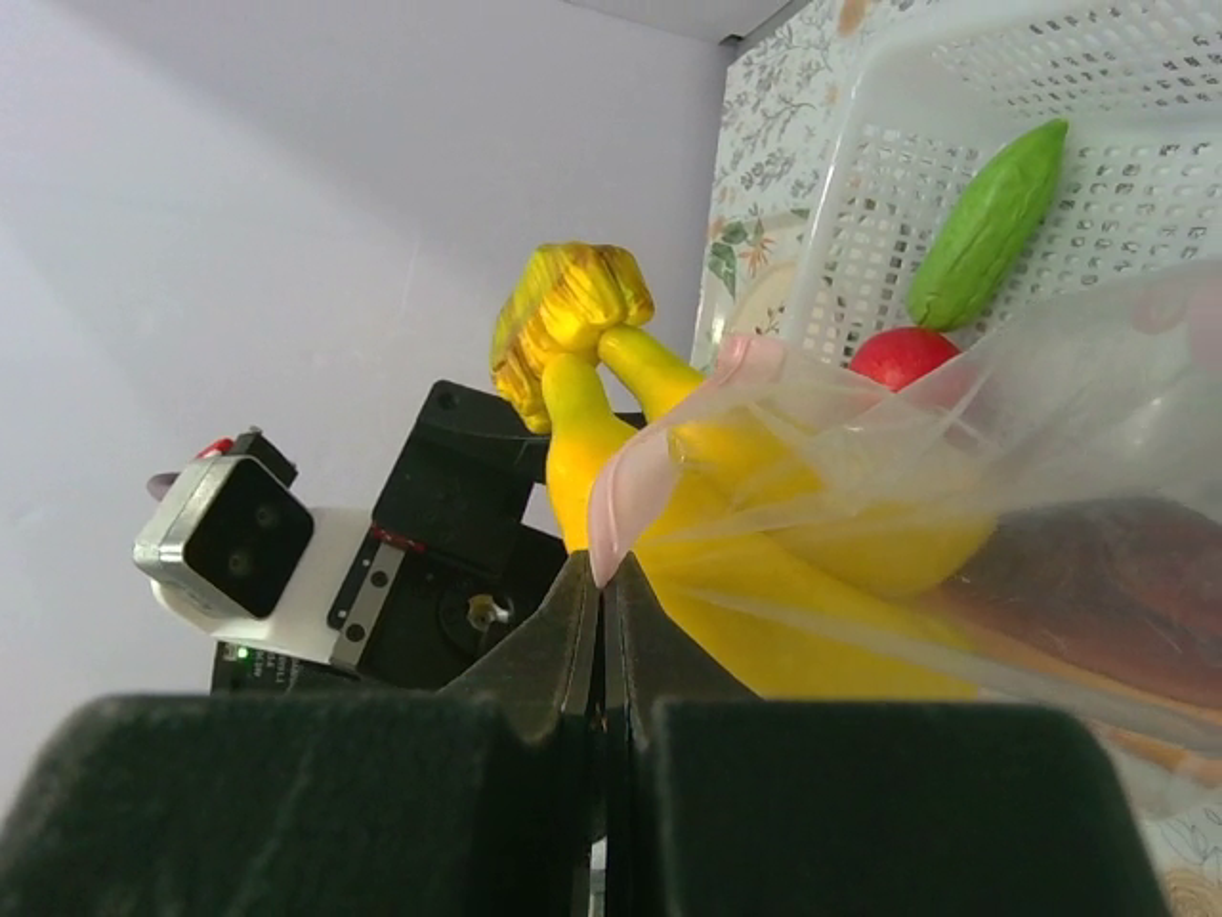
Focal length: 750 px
[request] Edge to edge, how wide is the green cucumber located at [1003, 205] in millimeters? Digits only.
[reply] 43
[request] Need depth of the green cucumber located at [1003, 205] from the camera. (Unit: millimeters) Digits only.
[reply] 414
[request] What's the distance to the red apple located at [898, 354] from the camera position in millimeters? Digits only.
[reply] 444
[request] What is the true 3D distance from the green cucumber located at [1003, 205] to the red apple located at [898, 354] in millimeters? Digits only.
[reply] 97
